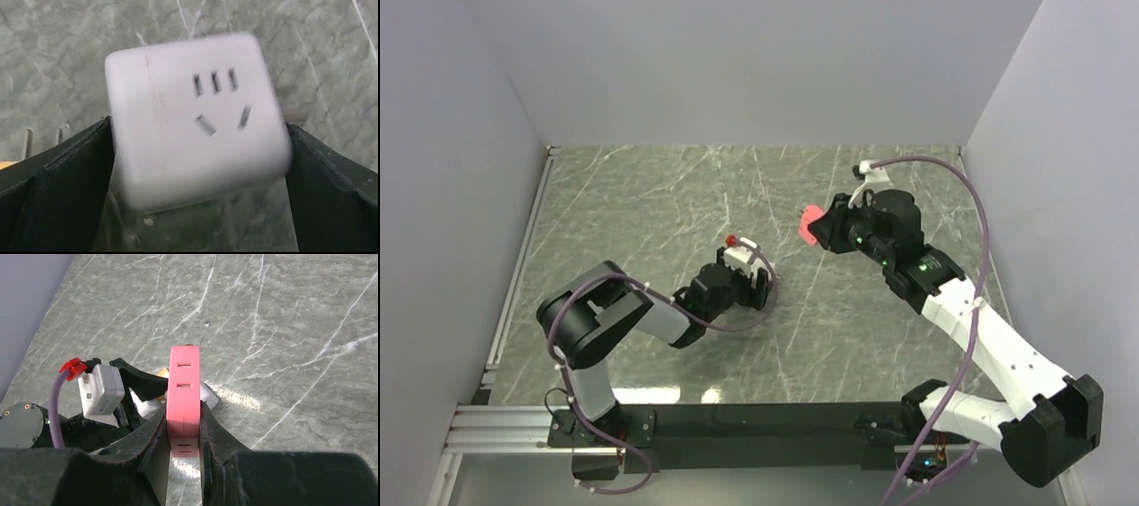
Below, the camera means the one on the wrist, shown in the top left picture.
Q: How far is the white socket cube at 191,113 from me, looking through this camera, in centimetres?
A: Roughly 12.4 cm.
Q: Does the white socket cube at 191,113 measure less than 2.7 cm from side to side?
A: No.
